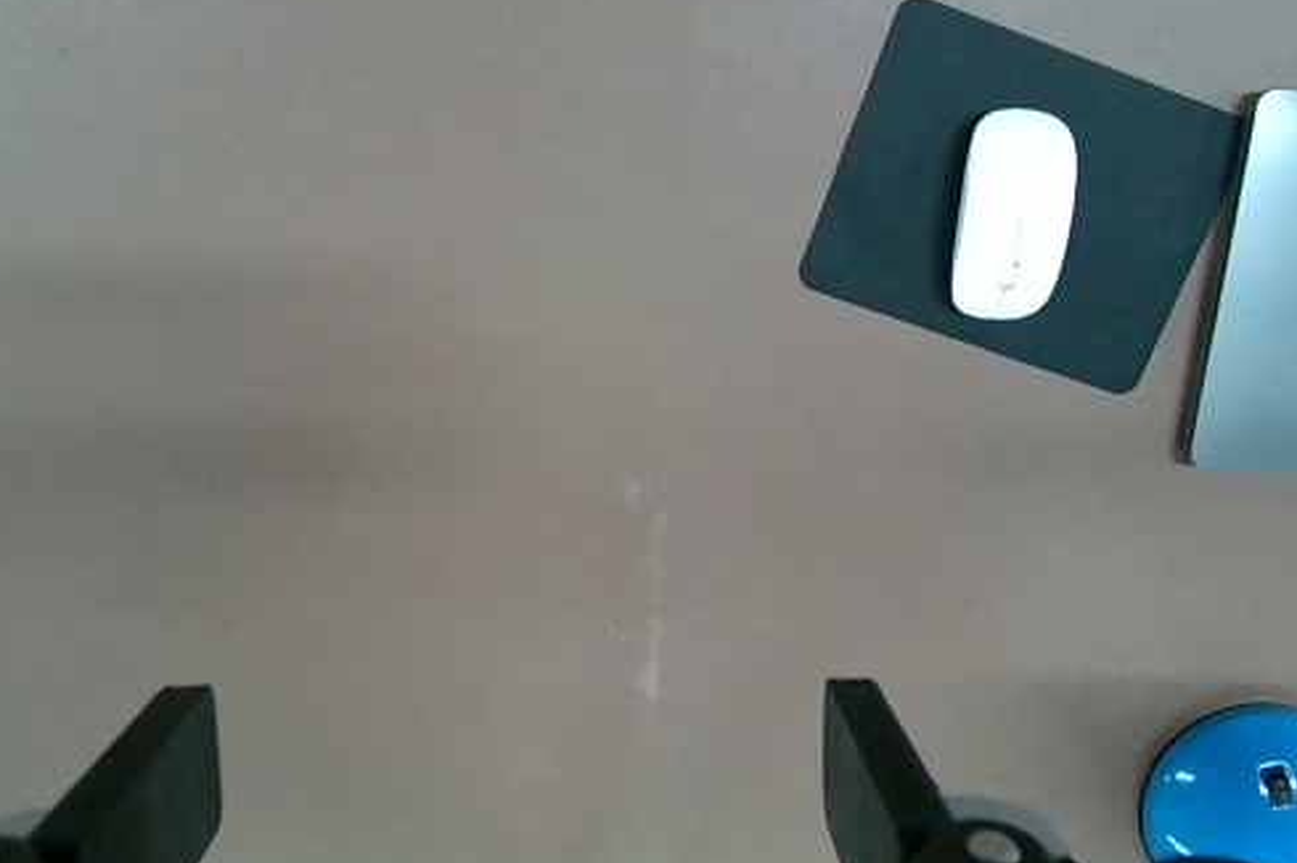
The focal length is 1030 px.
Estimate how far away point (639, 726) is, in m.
0.615
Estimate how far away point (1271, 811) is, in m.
0.609
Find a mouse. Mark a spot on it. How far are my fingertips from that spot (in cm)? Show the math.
Where the fingertips would meet: at (526, 701), depth ≈ 16.4 cm
Mouse: at (1020, 162), depth ≈ 52.6 cm
Ahead = object depth - fingertip depth = 52.6 - 16.4 = 36.2 cm
Right of the fingertips ≈ 23.1 cm
Down from the fingertips ≈ -14.0 cm
Total distance = √(ahead² + right² + down²) = √(36.2² + 23.1² + (-14.0)²) = 45.2 cm
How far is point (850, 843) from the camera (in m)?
0.133
